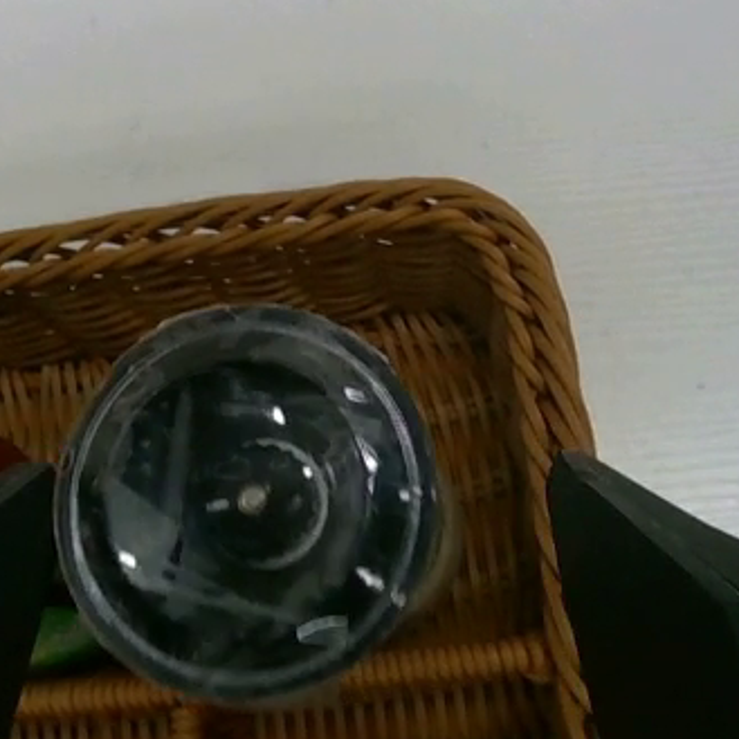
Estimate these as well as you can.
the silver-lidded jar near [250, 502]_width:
2.4 inches.
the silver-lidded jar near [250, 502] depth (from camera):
5.4 inches.
